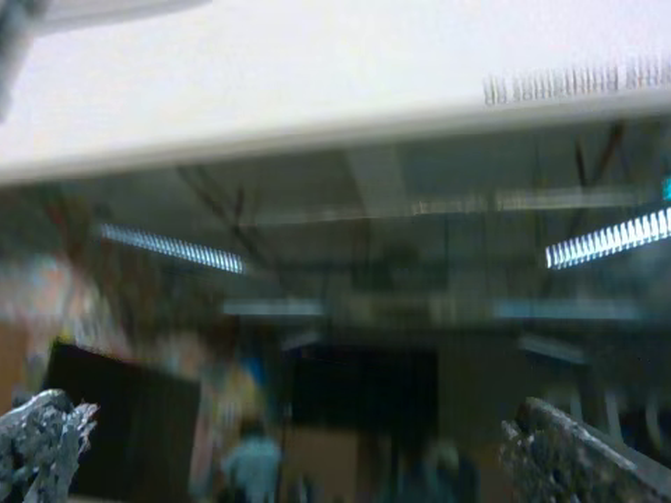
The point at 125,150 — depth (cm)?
Around 124.9 centimeters.

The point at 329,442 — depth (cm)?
Around 356.8 centimeters.

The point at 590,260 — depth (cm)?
Around 301.3 centimeters.

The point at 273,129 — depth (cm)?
Around 112.5 centimeters.

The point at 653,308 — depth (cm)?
Around 318.2 centimeters.

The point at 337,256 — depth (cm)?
Around 330.8 centimeters.

